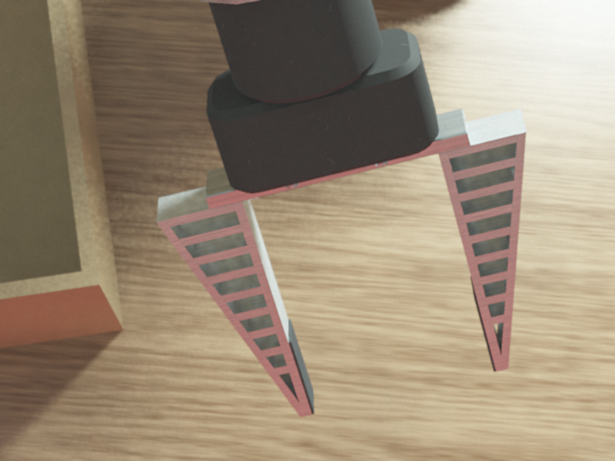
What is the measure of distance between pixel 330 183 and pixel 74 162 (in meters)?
0.17

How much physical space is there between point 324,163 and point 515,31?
16.53 inches

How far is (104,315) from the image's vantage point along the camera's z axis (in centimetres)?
105.5

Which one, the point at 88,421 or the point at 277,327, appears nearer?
the point at 277,327

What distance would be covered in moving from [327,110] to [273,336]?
0.11 meters

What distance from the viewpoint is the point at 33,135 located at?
1122mm

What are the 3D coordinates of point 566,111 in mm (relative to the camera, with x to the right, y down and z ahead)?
(143, -66, 1126)

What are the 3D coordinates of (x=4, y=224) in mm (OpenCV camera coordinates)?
(-165, -3, 1111)

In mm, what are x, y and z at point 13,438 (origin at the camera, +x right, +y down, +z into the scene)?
(-157, 111, 1087)

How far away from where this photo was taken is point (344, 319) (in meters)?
1.10

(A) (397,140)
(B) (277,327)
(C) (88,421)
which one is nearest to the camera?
(A) (397,140)

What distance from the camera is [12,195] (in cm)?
111.4

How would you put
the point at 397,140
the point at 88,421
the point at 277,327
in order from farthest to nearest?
the point at 88,421 > the point at 277,327 > the point at 397,140

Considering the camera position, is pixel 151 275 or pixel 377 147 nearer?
pixel 377 147

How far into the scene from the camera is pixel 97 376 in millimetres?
1094

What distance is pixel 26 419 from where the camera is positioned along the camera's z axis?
3.573ft

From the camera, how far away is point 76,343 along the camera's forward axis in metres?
1.10

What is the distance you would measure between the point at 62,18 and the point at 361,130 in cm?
32.1

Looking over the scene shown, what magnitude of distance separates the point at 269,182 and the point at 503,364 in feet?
0.42

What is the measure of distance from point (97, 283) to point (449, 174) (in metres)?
0.28

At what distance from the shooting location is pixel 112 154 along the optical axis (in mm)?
1122

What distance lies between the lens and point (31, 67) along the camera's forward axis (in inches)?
44.53
